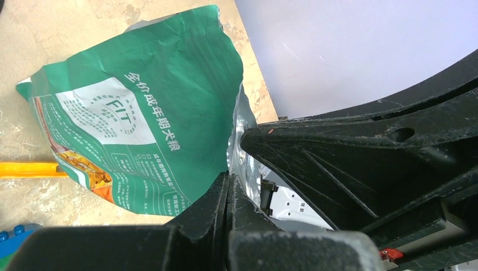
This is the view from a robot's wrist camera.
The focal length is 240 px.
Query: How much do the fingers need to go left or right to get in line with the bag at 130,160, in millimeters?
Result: left 92
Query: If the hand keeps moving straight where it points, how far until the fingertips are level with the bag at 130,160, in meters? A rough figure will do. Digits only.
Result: 0.05
